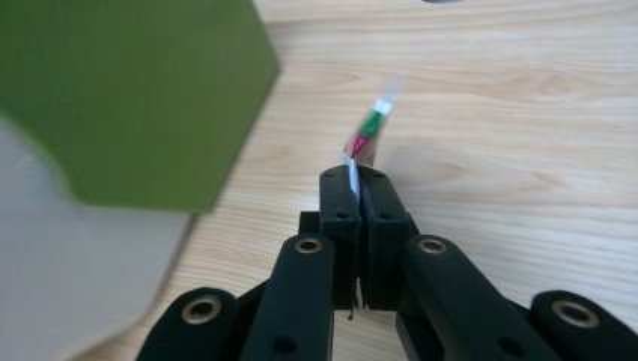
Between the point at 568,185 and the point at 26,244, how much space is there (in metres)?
0.20

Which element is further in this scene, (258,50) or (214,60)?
(258,50)

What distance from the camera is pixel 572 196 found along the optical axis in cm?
13.4

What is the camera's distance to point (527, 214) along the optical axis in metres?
0.14

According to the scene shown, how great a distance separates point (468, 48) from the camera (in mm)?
196

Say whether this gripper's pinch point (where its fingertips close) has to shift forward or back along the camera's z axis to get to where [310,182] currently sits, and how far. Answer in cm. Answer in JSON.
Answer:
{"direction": "forward", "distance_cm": 6.0}

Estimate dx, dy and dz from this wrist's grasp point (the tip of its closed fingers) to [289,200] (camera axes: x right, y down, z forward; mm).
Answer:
(-24, 4, 57)

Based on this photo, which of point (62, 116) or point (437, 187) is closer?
point (62, 116)

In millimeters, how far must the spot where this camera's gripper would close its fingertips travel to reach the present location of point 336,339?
58

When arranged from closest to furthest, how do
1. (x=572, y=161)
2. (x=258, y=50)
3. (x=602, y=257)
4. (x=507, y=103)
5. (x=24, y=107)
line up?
(x=24, y=107) → (x=602, y=257) → (x=572, y=161) → (x=507, y=103) → (x=258, y=50)

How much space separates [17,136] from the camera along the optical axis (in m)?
0.10

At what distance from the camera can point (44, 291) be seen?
4.37 inches

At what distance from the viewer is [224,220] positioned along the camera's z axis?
173mm

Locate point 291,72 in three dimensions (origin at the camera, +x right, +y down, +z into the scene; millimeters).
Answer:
(-19, -75, 229)

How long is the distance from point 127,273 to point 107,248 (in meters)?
0.02

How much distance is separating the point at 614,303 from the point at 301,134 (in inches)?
6.07

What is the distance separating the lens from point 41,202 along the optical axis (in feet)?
0.35

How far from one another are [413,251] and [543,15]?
202mm

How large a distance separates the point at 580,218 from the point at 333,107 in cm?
13.2

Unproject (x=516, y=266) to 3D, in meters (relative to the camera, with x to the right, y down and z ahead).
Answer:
(0.076, 0.033, 0.125)

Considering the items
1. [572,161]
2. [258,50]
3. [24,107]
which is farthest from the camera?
[258,50]

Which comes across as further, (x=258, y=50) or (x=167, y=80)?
(x=258, y=50)

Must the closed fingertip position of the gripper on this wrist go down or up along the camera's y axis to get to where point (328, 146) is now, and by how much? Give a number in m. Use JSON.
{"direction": "up", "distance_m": 0.025}

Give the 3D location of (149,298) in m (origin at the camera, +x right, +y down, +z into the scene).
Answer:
(-0.079, 0.056, 0.153)

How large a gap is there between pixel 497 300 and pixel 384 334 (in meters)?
0.08

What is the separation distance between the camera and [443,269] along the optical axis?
0.07 metres

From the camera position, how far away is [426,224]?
0.470ft
